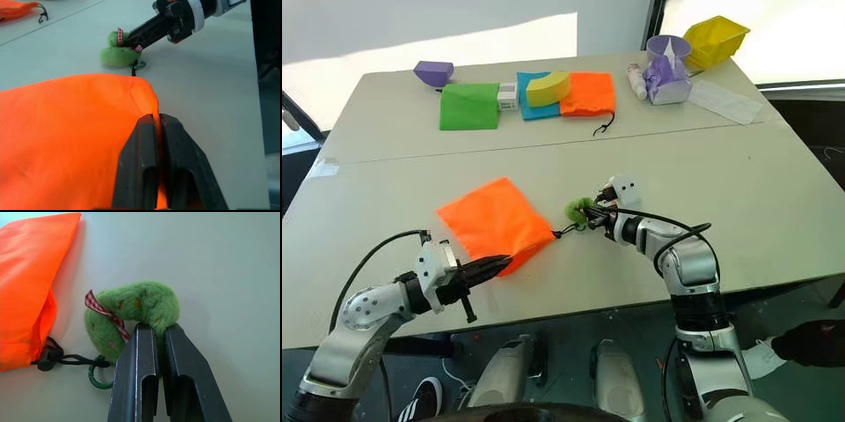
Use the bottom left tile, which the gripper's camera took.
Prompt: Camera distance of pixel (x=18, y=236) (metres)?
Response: about 0.204m

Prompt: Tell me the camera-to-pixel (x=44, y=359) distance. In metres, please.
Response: about 0.115m

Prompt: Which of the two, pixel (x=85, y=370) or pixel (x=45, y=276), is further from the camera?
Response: pixel (x=45, y=276)

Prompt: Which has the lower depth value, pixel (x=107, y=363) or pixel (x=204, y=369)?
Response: pixel (x=204, y=369)

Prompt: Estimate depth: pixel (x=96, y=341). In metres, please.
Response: about 0.096m

